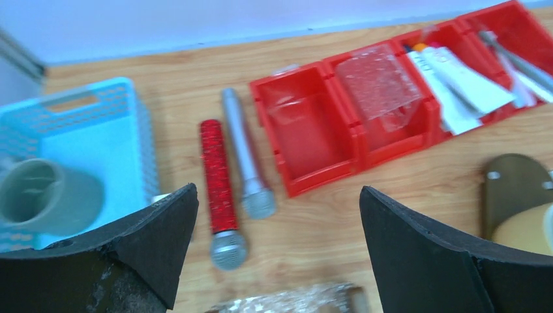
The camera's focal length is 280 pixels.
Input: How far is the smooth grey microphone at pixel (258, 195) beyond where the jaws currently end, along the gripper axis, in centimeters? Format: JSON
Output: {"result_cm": 13.0}
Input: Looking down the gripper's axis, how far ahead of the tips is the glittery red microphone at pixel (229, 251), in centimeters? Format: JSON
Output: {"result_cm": 5.7}
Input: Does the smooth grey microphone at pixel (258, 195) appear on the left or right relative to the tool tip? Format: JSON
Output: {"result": "left"}
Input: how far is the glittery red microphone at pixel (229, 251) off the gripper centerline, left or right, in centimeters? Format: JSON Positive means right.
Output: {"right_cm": -6.7}
